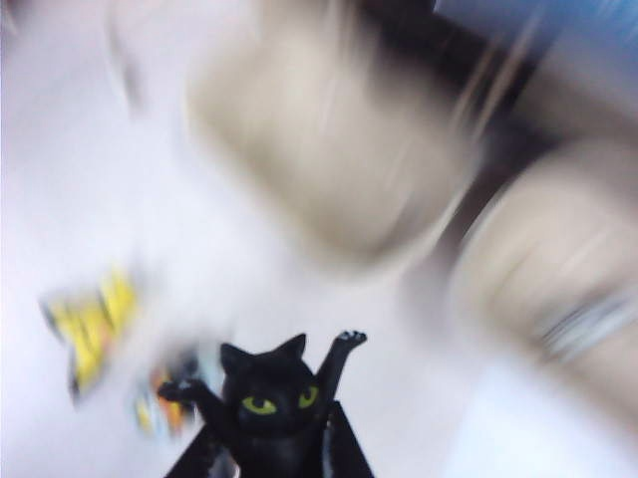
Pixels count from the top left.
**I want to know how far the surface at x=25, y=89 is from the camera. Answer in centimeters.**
38.4

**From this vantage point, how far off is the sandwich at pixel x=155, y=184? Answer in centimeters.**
Sandwich not visible.

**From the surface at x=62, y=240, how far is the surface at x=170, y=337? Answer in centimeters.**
11.6

